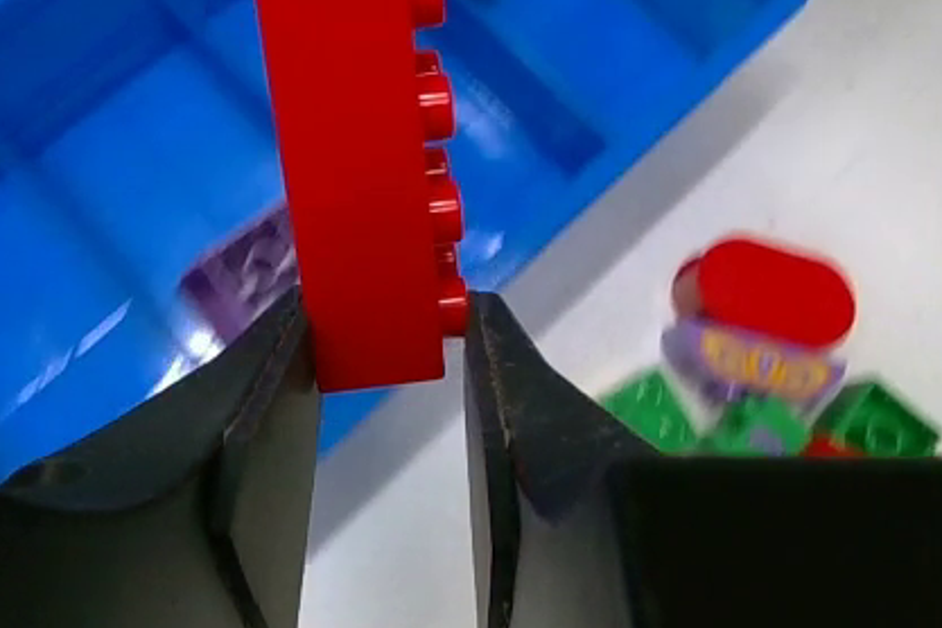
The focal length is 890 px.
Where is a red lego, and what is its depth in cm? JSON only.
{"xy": [360, 100], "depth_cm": 11.7}
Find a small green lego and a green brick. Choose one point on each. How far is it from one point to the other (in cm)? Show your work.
Small green lego: pixel (755, 428), depth ≈ 31.4 cm
Green brick: pixel (866, 416), depth ≈ 32.3 cm
Offset in the image plane ≈ 4.4 cm
Depth offset = 32.3 - 31.4 = 0.9 cm
Distance = √(offset in the image plane² + depth offset²) = √(4.4² + 0.9²) = 4.5 cm
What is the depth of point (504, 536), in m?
0.070
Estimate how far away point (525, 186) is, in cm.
37.5
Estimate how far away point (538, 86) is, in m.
0.349
